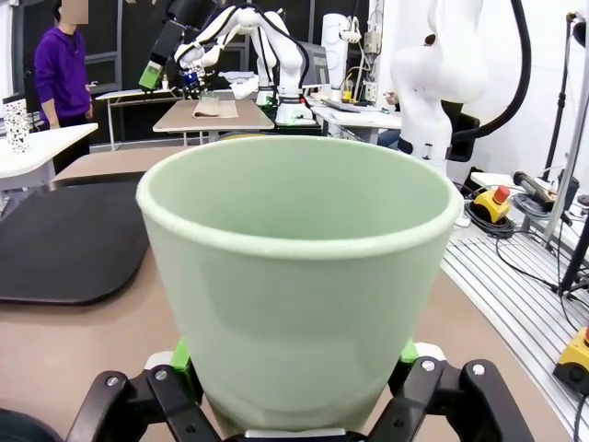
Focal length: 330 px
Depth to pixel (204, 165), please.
11.1 centimetres.

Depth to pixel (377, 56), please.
415.3 centimetres.

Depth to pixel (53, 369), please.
18.7 centimetres.

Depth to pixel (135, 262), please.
30.9 centimetres.

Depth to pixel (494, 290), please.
53.5 centimetres.

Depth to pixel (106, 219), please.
39.5 centimetres.

